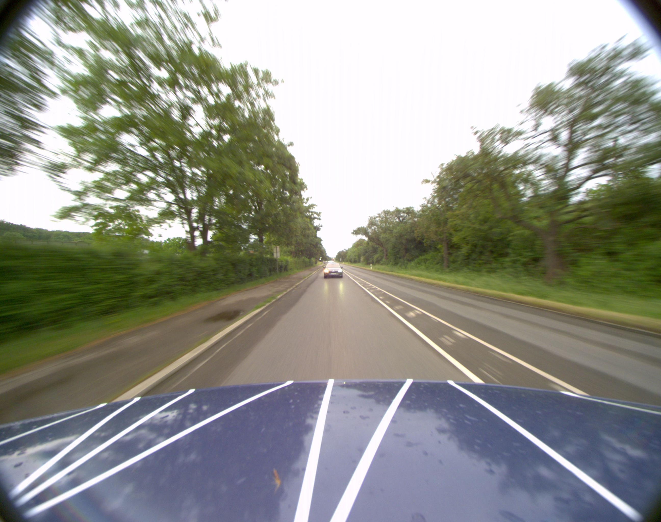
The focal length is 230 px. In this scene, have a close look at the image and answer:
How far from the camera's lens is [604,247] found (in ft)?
35.4

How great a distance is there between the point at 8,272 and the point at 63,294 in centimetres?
104

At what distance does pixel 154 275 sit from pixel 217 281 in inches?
162

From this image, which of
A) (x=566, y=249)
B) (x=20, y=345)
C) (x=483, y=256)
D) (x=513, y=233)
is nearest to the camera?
(x=20, y=345)

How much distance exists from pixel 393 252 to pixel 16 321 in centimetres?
3751

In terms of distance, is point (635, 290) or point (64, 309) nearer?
point (64, 309)

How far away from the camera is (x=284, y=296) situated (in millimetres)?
11226

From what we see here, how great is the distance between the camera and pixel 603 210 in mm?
10623

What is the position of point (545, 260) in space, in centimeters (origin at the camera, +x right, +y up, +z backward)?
(1164, 16, -1265)

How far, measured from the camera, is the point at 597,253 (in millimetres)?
9691

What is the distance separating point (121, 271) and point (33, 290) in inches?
72.6

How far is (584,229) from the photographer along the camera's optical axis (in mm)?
10553

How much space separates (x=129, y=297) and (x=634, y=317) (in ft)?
49.0

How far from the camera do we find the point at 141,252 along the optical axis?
7336 mm

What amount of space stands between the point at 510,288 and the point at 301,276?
17660mm

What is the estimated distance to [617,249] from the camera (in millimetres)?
10163

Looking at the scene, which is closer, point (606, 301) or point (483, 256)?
point (606, 301)

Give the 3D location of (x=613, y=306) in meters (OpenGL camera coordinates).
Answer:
(9.33, -1.43, -7.68)

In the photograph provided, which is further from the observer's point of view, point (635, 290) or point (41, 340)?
point (635, 290)

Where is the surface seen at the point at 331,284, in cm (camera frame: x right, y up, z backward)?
(-2, -148, -1650)

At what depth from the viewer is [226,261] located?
1245cm

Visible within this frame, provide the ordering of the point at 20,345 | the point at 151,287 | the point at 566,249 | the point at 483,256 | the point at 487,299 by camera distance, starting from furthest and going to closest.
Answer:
1. the point at 483,256
2. the point at 566,249
3. the point at 487,299
4. the point at 151,287
5. the point at 20,345

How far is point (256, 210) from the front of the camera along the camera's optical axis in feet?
68.0
